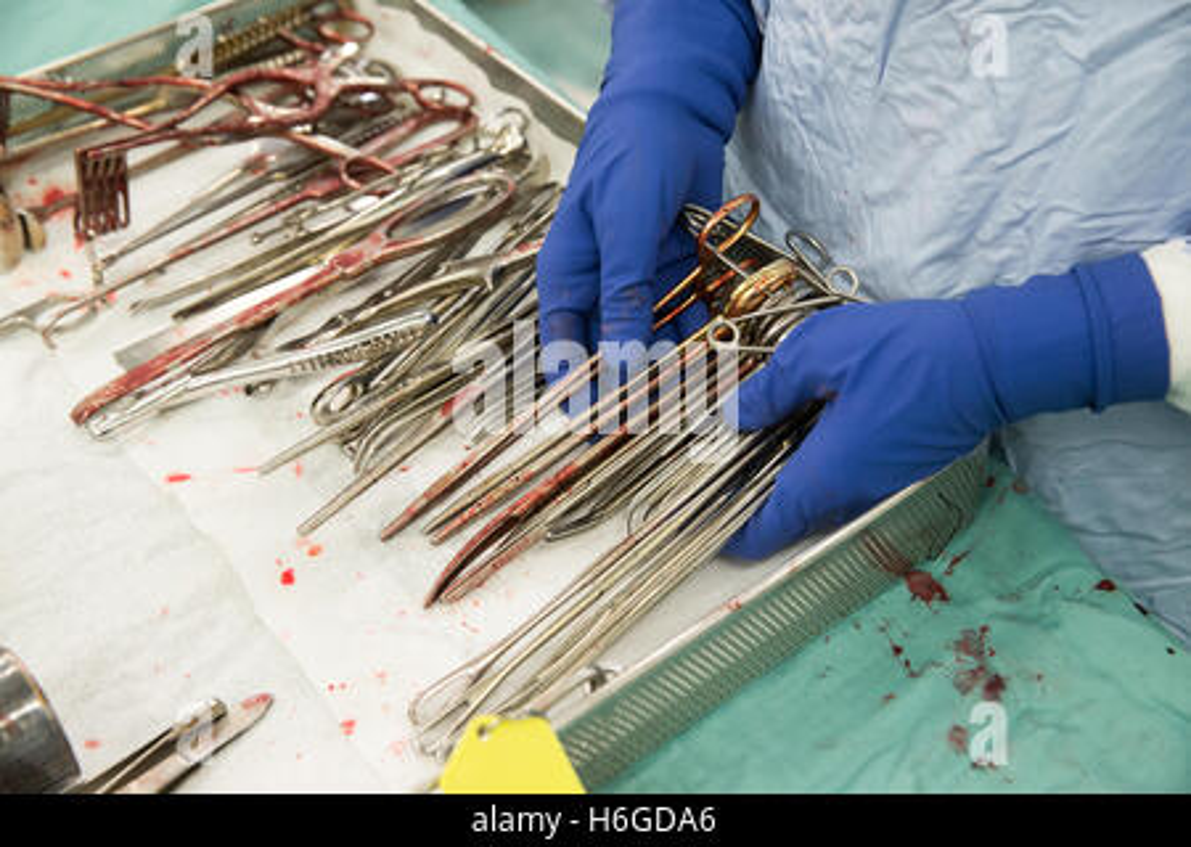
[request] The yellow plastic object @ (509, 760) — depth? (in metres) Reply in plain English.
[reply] The distance between the lens and the yellow plastic object @ (509, 760) is 0.58 metres.
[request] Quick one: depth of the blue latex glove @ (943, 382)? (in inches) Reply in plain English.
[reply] The estimated depth of the blue latex glove @ (943, 382) from the camera is 25 inches.
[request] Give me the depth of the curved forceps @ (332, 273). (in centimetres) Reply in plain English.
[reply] From the viewpoint of this photo, the curved forceps @ (332, 273) is 77 centimetres away.
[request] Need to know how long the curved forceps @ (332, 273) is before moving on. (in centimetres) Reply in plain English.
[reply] The overall length of the curved forceps @ (332, 273) works out to 25 centimetres.
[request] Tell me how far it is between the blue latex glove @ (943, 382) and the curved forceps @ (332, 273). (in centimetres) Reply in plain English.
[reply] The direct distance between the blue latex glove @ (943, 382) and the curved forceps @ (332, 273) works out to 30 centimetres.
